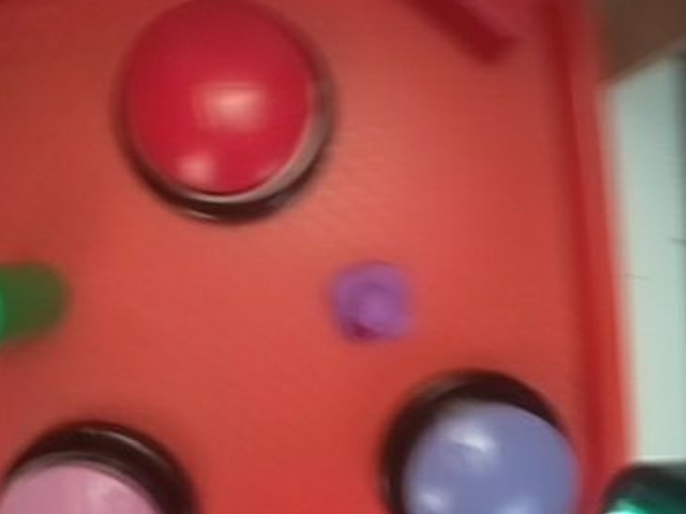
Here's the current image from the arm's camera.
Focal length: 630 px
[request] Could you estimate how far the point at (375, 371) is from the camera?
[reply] 10.7 inches
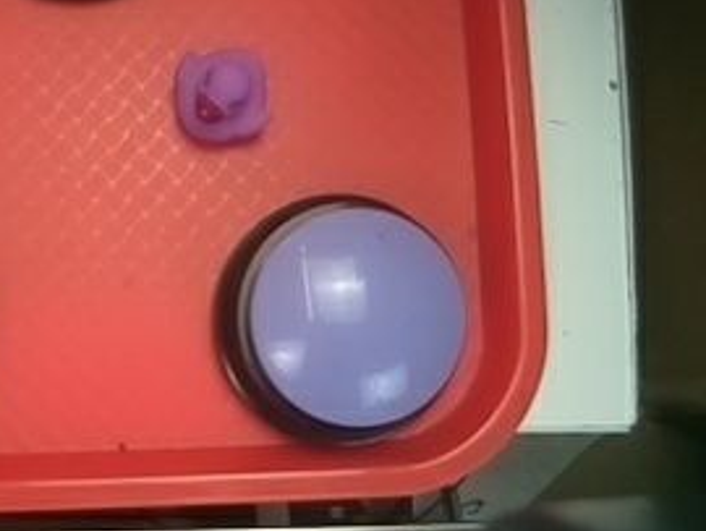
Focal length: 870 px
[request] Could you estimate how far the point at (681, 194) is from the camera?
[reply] 14.0 inches
